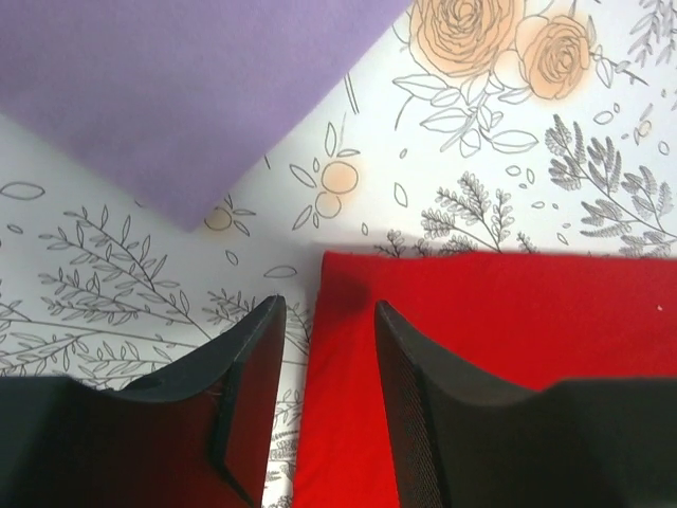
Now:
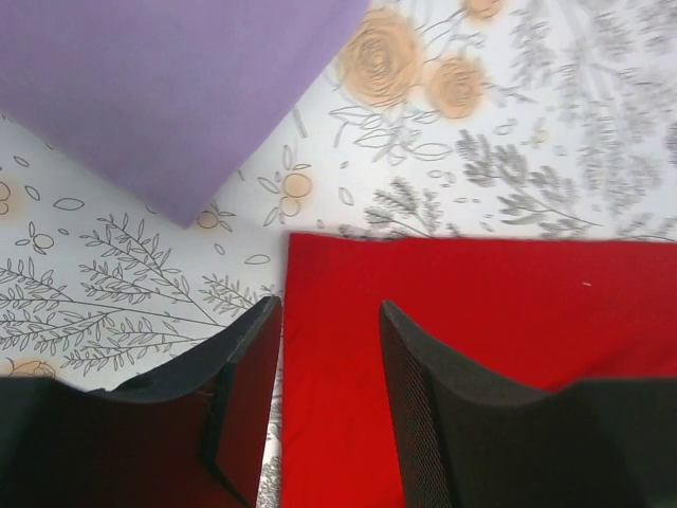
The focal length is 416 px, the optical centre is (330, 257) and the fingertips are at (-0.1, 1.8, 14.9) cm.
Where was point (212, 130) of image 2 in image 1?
[234, 98]
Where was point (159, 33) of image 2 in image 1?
out of view
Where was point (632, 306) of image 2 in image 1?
out of view
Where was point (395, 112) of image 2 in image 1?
[476, 86]
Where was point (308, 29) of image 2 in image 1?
out of view
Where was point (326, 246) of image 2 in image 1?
[367, 257]
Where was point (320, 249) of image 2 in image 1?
[359, 261]
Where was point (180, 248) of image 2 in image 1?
[179, 255]
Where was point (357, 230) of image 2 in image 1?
[408, 238]
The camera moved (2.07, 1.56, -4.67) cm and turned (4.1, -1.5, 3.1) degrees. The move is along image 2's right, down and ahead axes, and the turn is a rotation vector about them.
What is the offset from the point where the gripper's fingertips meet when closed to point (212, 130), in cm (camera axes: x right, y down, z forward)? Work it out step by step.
Same point in image 1: (234, 98)
Lens distortion: small
Without the rotation = (234, 98) rotated by (-4.1, 1.5, -3.1) degrees = (240, 137)
Shift in x = 240 − 212 = 28 px
Pixels from centre = 240 − 330 = -90 px
Depth = (focal length × move right − pixels from centre × move ahead) / shift = (416 × 2.07 − (-90) × (-4.67)) / 28 = (861.12 − 420.3) / 28 = 440.82 / 28 = 15.7 cm
Right of the camera = (x − centre x) × depth / focal length = (212 − 330) × 15.7 / 416 = -4.5 cm
Down from the camera = (y − centre y) × depth / focal length = (130 − 257) × 15.7 / 416 = -4.8 cm
Offset = (right, down, depth) − fingertips = (-4.5, -4.8, 15.7) − (-0.1, 1.8, 14.9) = (-4.4, -6.6, 0.8) cm
Between the fingers? no
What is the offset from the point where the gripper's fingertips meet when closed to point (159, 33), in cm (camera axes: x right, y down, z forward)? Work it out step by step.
Same point in image 1: out of view, so can't triangulate
Depth ≈ 14.1 cm
Right of the camera = (x − centre x) × depth / focal length = (159 − 330) × 14.1 / 416 = -5.8 cm
Down from the camera = (y − centre y) × depth / focal length = (33 − 257) × 14.1 / 416 = -7.6 cm
Offset = (right, down, depth) − fingertips = (-5.8, -7.6, 14.1) − (-0.1, 1.8, 14.9) = (-5.7, -9.4, -0.8) cm
Between the fingers? no
